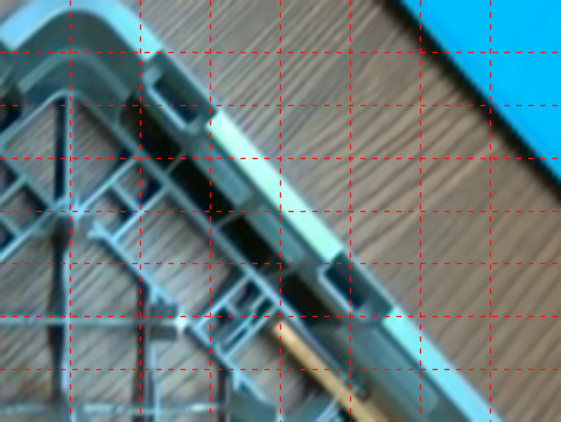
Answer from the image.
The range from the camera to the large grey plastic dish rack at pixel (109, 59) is 35.2 cm.
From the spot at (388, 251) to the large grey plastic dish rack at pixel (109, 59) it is 17.2 cm.
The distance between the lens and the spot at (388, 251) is 45.6 cm.
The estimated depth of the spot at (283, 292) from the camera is 41.7 cm.
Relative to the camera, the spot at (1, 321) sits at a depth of 39.3 cm.
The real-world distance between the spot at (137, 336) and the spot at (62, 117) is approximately 9.9 cm.
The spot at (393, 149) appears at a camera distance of 46.3 cm.
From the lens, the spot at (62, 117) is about 40.3 cm away.
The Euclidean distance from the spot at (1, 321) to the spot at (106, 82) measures 10.9 cm.
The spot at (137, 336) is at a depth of 41.3 cm.
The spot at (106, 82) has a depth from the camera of 37.9 cm.
